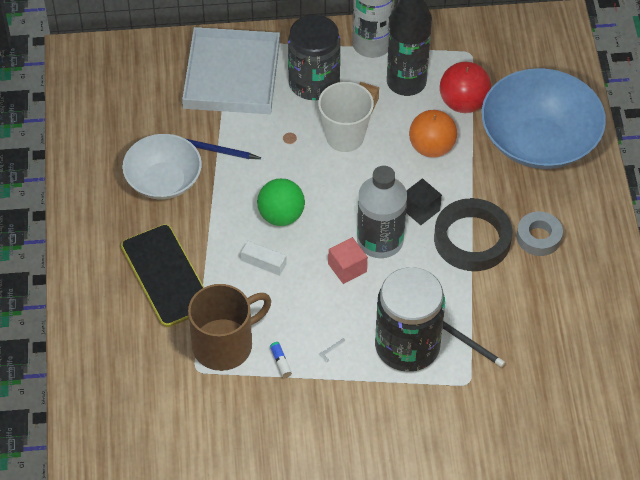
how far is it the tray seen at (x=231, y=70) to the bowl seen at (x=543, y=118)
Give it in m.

Roughly 0.47 meters

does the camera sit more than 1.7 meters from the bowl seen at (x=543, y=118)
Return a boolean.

True

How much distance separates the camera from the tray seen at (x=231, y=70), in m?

Roughly 2.67 meters

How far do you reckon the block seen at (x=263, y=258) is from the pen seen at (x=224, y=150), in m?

Roughly 0.21 meters

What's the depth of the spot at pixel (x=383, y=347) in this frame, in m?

Roughly 2.35 meters

